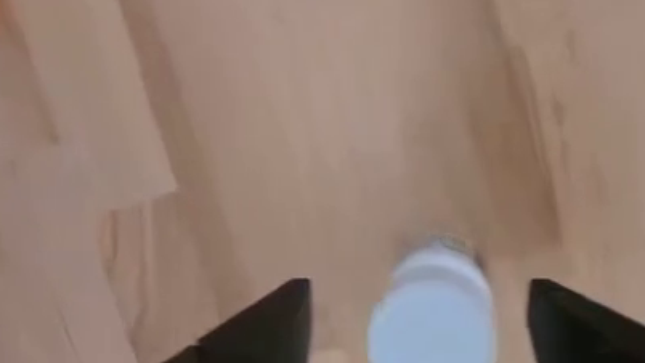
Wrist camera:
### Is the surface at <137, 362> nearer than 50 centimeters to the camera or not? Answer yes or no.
Yes

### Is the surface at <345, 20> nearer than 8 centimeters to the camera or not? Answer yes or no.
No

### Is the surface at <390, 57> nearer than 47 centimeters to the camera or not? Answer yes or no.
Yes

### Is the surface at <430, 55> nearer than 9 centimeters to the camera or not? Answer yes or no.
No

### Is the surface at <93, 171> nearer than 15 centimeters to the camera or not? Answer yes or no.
No

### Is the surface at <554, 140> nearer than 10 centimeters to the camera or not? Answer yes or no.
No

